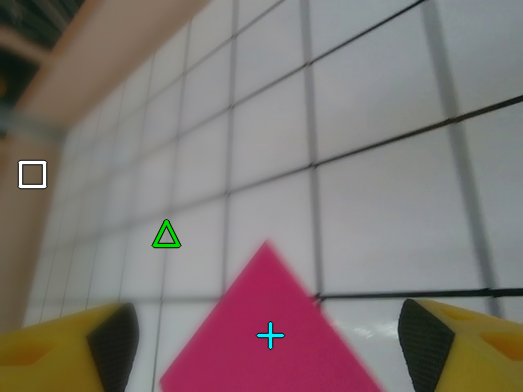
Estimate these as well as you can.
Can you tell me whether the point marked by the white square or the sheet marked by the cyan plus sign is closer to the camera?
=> Out of the point marked by the white square and the sheet marked by the cyan plus sign, closest to the camera is the sheet marked by the cyan plus sign.
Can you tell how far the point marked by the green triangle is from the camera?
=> The point marked by the green triangle is at a depth of 37.6 cm.
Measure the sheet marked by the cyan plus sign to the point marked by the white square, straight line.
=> The sheet marked by the cyan plus sign and the point marked by the white square are 77.9 cm apart.
